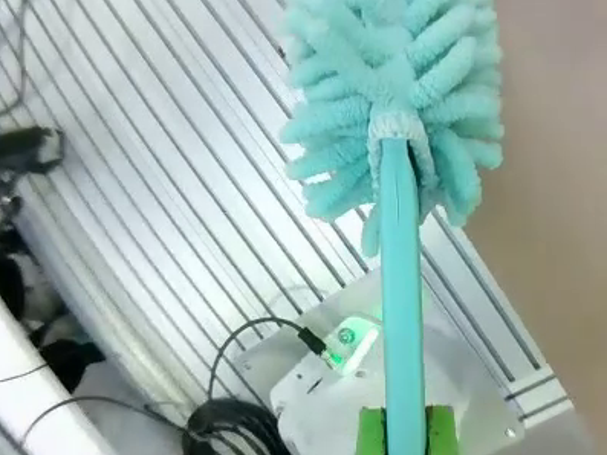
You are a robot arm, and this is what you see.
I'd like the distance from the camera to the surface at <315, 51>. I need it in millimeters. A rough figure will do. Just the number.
132
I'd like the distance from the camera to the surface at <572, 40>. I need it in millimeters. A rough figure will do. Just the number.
294
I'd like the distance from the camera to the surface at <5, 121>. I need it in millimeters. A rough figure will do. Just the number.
646
